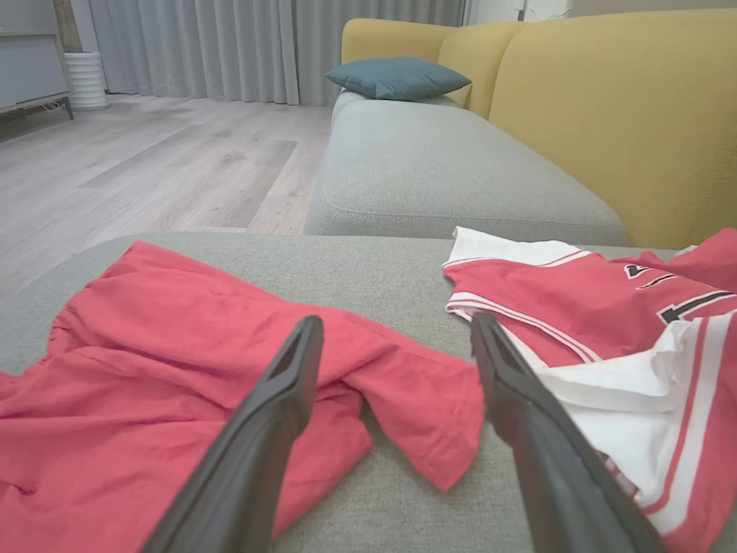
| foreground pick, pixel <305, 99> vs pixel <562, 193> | pixel <562, 193> |
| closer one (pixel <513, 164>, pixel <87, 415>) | pixel <87, 415> |
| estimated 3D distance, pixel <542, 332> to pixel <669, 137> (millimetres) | 568 |
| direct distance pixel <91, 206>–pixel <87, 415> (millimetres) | 1478 |
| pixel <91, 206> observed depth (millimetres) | 1366 |
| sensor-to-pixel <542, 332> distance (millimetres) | 271 |
